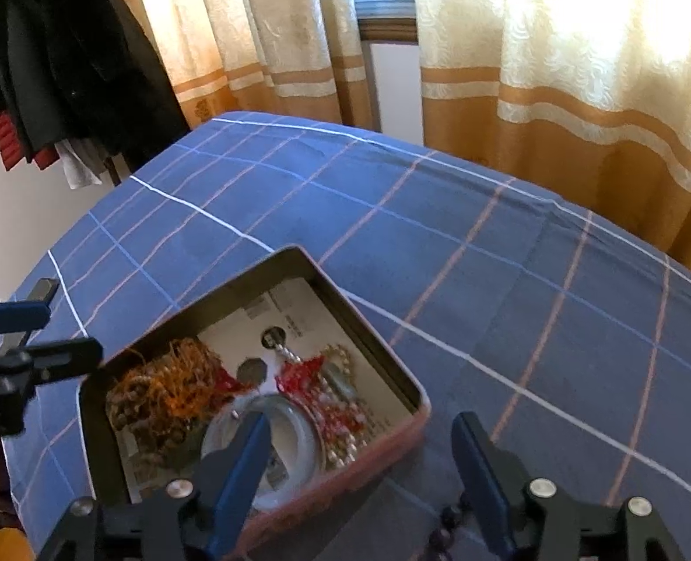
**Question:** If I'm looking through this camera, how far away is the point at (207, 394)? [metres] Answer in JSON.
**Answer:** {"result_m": 0.196}

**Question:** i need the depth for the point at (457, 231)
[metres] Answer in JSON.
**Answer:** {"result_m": 0.287}

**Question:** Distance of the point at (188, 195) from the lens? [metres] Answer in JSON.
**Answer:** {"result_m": 0.406}

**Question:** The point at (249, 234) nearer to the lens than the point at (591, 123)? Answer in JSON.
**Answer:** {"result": true}

